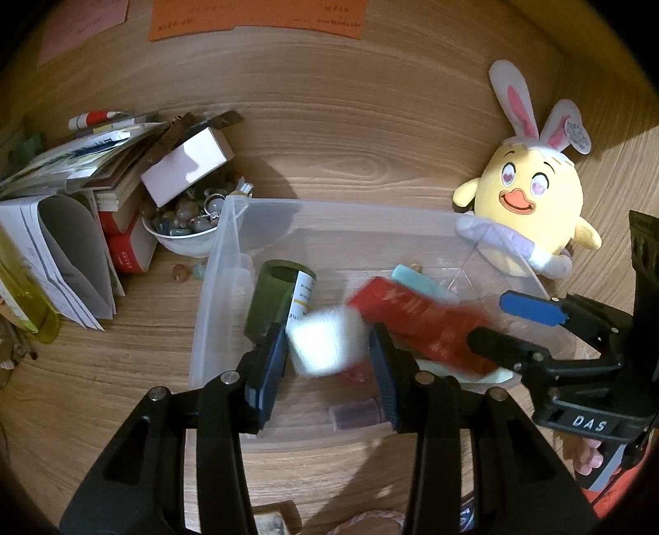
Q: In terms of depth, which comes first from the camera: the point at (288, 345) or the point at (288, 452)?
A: The point at (288, 345).
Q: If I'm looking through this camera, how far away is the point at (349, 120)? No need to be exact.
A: Approximately 0.24 metres.
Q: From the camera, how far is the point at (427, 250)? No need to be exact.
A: Approximately 0.24 metres.
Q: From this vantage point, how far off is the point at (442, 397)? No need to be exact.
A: Approximately 0.07 metres.
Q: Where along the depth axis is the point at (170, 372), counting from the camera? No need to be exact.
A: Approximately 0.15 metres.
